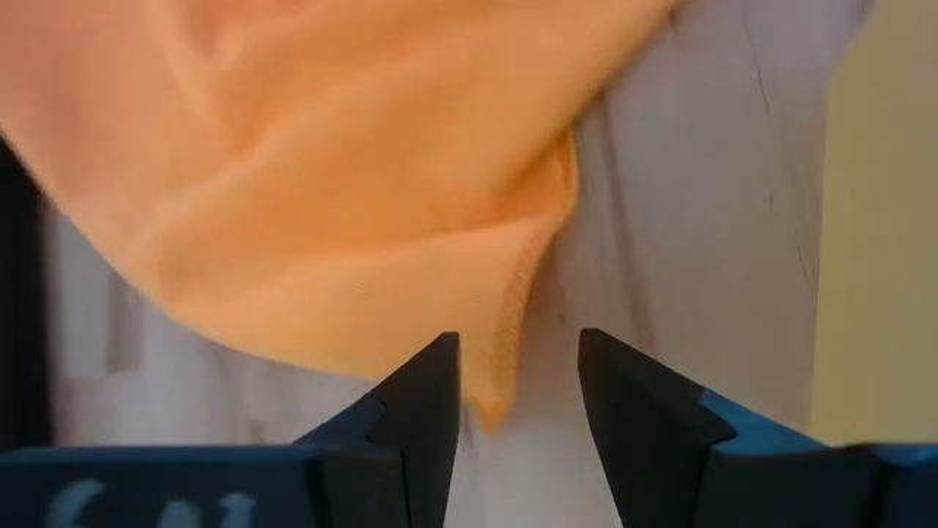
To get the cloth located at (874, 390) centred in the shot as soon as possible, should the camera turn right or left?
A: left
B: right
B
A card covers exactly one half of the image, left or right. Which half must it be if the part of the cloth located at (874, 390) is showing?
A: right
B: left
B
